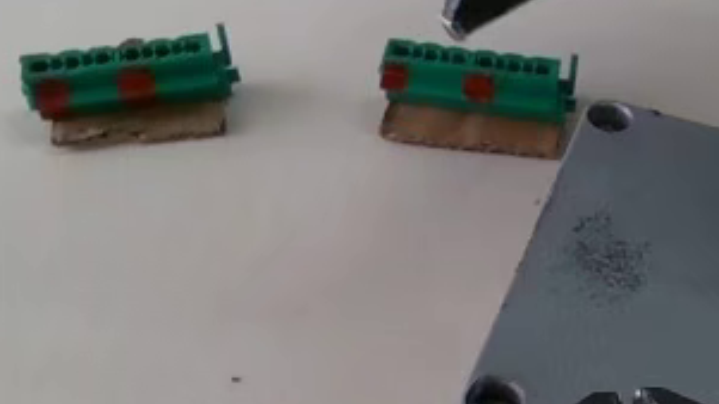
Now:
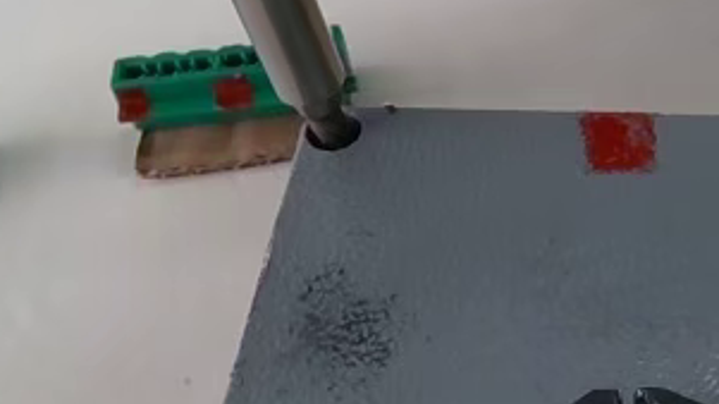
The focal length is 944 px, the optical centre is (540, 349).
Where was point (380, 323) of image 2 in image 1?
[635, 261]
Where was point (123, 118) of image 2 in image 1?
[382, 85]
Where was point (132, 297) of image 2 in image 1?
[358, 228]
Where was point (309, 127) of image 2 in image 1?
[590, 110]
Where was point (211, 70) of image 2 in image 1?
[465, 65]
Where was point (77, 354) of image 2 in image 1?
[306, 261]
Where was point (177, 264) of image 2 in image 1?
[399, 211]
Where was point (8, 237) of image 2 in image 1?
[262, 157]
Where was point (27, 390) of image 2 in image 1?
[261, 278]
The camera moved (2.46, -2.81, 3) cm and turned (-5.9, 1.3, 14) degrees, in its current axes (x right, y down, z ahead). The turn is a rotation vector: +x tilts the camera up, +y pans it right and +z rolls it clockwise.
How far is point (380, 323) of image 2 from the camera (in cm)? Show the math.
Same point in image 1: (635, 261)
Lens distortion: small
With the camera's turn undone = (635, 261) rotated by (5.9, -1.3, -14) degrees = (579, 145)
Disparity in x = 579 - 380 = 199 px
Pixels from centre = 579 - 540 = 39 px
Depth = (focal length * move right - pixels from centre * move ahead) / disparity = (944 * 2.46 - 39 * 3) / 199 = (2322.24 - 117) / 199 = 2205.24 / 199 = 11.1 cm
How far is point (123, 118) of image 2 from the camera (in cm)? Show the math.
Same point in image 1: (382, 85)
Lens distortion: small
With the camera's turn undone = (382, 85) rotated by (5.9, -1.3, -14) degrees = (281, 27)
Disparity in x = 281 - 123 = 158 px
Pixels from centre = 281 - 540 = -259 px
Depth = (focal length * move right - pixels from centre * move ahead) / disparity = (944 * 2.46 - (-259) * 3) / 158 = (2322.24 - (-777)) / 158 = 3099.24 / 158 = 19.6 cm
